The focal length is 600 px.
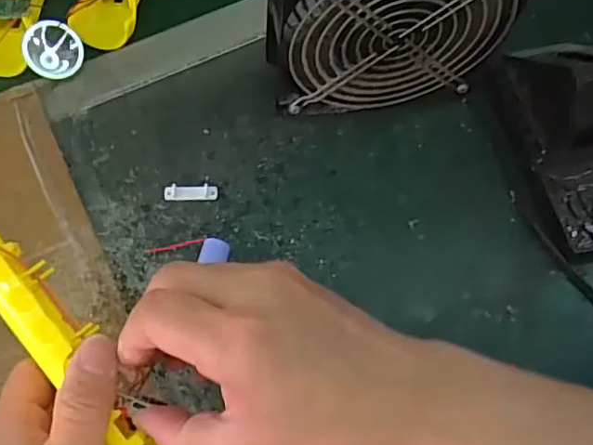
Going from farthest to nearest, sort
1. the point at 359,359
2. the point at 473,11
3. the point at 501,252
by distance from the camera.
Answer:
the point at 501,252 > the point at 473,11 > the point at 359,359

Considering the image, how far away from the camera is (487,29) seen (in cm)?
37.3

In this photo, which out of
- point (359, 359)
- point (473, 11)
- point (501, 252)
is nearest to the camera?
point (359, 359)

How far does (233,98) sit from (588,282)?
260mm

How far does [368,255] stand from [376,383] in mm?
194

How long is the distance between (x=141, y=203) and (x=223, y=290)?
20.7 centimetres

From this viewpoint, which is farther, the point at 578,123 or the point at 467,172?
the point at 467,172

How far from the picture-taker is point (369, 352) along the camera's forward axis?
217 mm

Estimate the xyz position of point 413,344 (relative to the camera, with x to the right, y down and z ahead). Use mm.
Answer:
(44, 47, 237)

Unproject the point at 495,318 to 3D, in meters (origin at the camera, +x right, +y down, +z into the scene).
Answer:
(0.122, 0.060, 0.395)

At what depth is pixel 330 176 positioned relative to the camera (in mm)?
420

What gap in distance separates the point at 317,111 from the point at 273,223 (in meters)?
0.089

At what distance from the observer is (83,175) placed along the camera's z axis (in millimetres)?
404

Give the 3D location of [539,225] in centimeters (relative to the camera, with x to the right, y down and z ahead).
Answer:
(15.3, 0.2, 41.2)

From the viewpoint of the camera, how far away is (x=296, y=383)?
200 mm

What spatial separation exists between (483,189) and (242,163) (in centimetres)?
16.2

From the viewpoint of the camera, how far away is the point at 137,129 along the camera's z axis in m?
0.422

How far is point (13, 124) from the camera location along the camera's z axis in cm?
40.4

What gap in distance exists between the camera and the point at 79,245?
14.95 inches

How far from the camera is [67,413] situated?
21.8 cm

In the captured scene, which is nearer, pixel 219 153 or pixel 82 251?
pixel 82 251

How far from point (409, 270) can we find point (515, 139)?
0.114 m

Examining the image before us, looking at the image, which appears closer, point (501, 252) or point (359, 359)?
point (359, 359)
